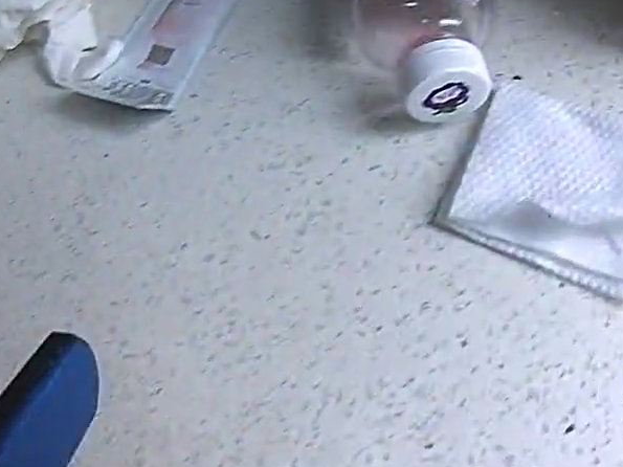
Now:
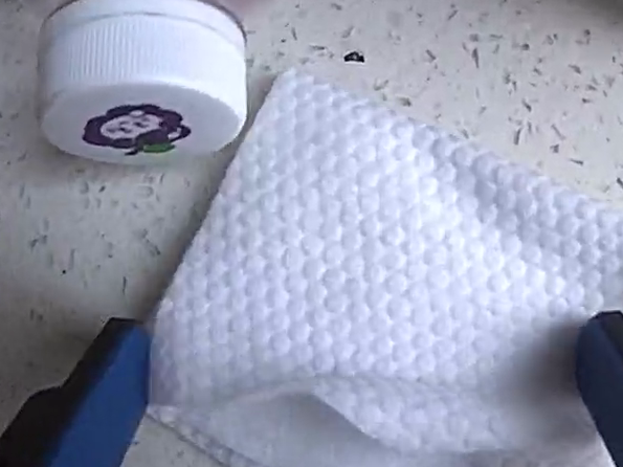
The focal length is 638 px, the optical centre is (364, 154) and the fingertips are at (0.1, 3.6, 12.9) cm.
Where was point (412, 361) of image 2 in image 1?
[574, 189]
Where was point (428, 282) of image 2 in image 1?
[576, 158]
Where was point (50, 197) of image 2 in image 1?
[377, 147]
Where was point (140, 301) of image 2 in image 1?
[441, 184]
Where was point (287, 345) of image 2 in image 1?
[521, 187]
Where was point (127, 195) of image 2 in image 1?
[421, 141]
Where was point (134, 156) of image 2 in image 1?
[436, 115]
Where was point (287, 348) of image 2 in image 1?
[521, 189]
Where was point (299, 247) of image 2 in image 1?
[521, 148]
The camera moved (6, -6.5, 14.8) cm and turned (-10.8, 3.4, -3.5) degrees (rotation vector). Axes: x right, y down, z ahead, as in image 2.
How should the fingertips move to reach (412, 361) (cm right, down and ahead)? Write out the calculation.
Match in image 1: (574, 189)
Lens distortion: small
Corrected for the turn = (574, 189) rotated by (10.8, -3.4, 3.5) degrees = (535, 80)
Disparity in y = 80 - 361 = -281 px
Pixels from centre = 80 - 154 = -74 px
Depth = (focal length * move down - pixels from centre * move ahead) / disparity = (638 * (-6.5) - (-74) * 14.8) / (-281) = (-4147 - (-1095.2)) / (-281) = -3051.8 / (-281) = 10.9 cm
Right of the camera ≈ 0.9 cm
Down from the camera ≈ 3.7 cm
From the fingertips = (right, down, depth) - fingertips = (0.9, 3.7, 10.9) - (0.1, 3.6, 12.9) = (0.8, 0.1, -2.0) cm
Between the fingers? yes
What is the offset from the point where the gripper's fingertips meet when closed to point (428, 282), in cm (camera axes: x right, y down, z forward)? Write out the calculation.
Match in image 1: (576, 158)
Lens distortion: small
Corrected for the turn = (576, 158) rotated by (10.8, -3.4, 3.5) degrees = (540, 49)
Disparity in y = 49 - 282 = -233 px
Pixels from centre = 49 - 154 = -105 px
Depth = (focal length * move down - pixels from centre * move ahead) / disparity = (638 * (-6.5) - (-105) * 14.8) / (-233) = (-4147 - (-1554)) / (-233) = -2593 / (-233) = 11.1 cm
Right of the camera = (x - centre x) * depth / focal length = (428 - 364) * 11.1 / 638 = 1.1 cm
Down from the camera = (y - centre y) * depth / focal length = (282 - 154) * 11.1 / 638 = 2.2 cm
From the fingertips = (right, down, depth) - fingertips = (1.1, 2.2, 11.1) - (0.1, 3.6, 12.9) = (1.0, -1.4, -1.8) cm
Between the fingers? maybe
